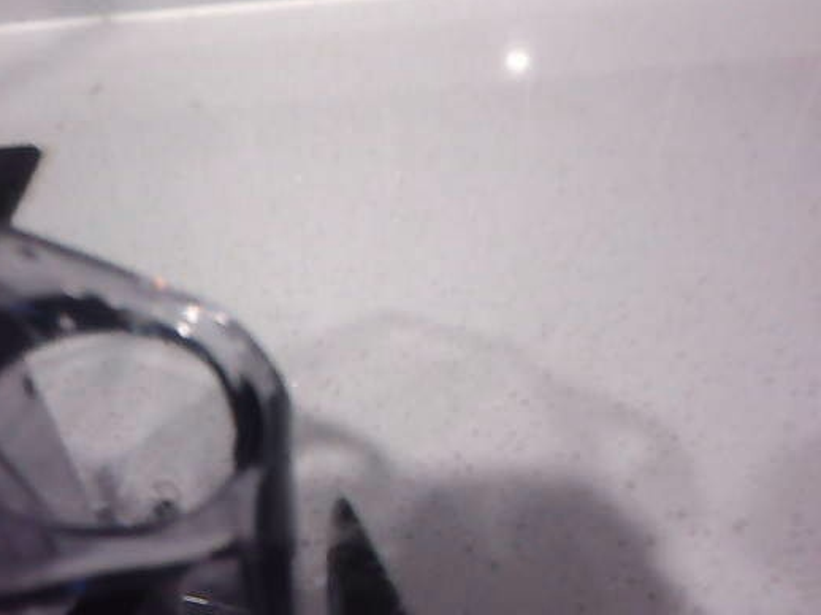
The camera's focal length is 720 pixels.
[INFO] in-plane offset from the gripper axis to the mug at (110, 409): left 4.4cm, then down 4.6cm
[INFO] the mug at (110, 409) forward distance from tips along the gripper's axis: 6.3cm
